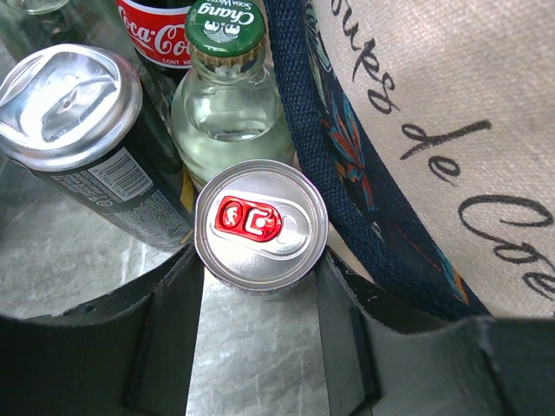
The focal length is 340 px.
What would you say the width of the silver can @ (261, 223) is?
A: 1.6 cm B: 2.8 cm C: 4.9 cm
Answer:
C
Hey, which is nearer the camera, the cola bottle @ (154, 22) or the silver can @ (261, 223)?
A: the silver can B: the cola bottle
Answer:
A
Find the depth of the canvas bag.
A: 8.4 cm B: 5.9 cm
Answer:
A
